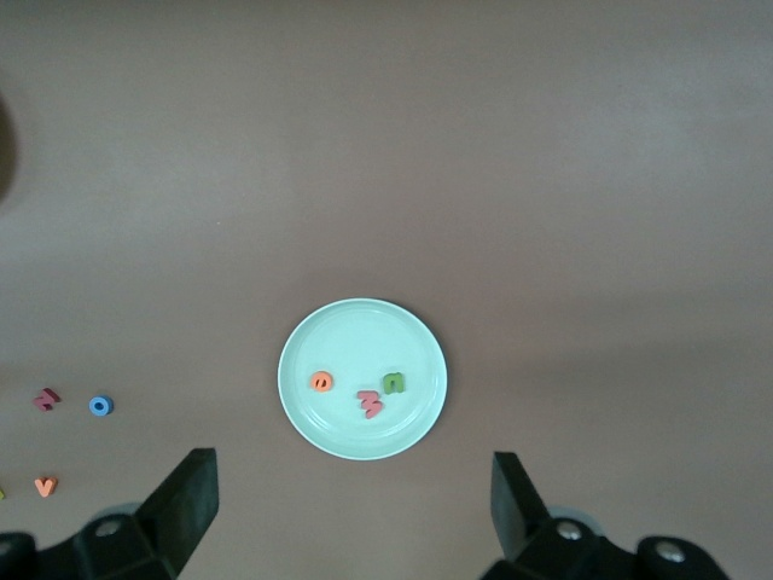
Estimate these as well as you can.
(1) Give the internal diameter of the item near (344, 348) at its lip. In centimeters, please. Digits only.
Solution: 18.8
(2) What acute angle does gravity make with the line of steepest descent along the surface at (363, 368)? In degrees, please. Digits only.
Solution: 90
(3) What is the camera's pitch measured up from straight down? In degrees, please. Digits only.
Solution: 9
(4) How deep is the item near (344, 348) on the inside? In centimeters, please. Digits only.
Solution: 1.9
